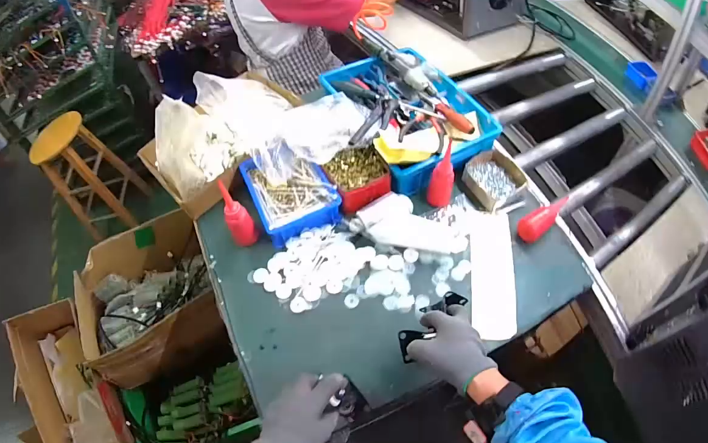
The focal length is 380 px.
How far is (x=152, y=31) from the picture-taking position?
49.01 inches

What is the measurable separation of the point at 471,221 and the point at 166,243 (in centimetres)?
86.7

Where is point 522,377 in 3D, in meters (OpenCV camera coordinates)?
(0.576, 0.492, 1.070)

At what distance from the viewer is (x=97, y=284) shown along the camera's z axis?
35.00 inches

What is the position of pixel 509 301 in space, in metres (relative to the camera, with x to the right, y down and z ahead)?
(0.292, 0.141, 0.641)

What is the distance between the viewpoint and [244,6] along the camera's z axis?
905 mm

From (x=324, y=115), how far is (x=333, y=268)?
32.8 cm

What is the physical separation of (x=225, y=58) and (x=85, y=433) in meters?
1.674

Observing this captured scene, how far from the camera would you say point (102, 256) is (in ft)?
2.851

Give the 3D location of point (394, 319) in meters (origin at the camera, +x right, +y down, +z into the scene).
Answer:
(0.072, 0.168, 0.631)

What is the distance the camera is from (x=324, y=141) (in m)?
0.735

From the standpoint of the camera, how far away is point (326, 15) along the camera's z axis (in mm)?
907

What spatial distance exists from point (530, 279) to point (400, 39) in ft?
3.053

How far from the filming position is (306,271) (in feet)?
2.235

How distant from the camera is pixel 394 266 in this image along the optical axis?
0.679 metres

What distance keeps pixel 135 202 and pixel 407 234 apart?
1.542 meters

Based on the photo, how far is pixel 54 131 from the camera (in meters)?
1.131
